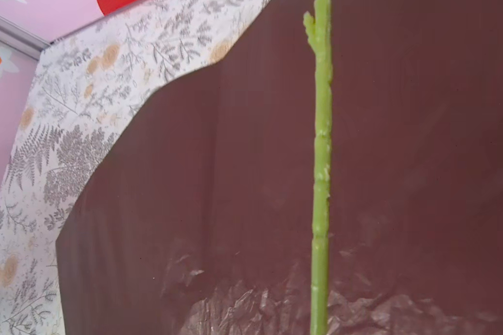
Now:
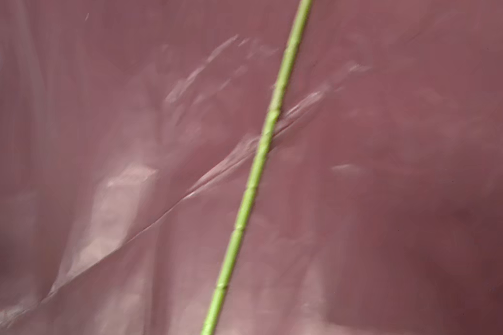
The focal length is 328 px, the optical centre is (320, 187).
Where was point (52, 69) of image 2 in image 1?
[132, 311]
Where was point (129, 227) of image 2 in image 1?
out of view
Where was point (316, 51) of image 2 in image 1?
[310, 303]
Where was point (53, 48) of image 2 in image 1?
[133, 293]
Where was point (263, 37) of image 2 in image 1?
[270, 289]
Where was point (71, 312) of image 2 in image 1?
out of view
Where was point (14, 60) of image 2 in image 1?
[109, 302]
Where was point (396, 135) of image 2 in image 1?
out of view
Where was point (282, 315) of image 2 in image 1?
out of view
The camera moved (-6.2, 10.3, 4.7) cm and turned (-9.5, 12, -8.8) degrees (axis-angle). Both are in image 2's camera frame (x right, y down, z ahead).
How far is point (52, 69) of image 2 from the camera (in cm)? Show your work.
In image 1: (132, 311)
Lens distortion: small, but non-square pixels can throw off triangulation
Depth ≈ 22.4 cm
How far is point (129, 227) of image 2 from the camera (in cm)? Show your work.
In image 1: out of view, so can't triangulate
Depth ≈ 19.6 cm
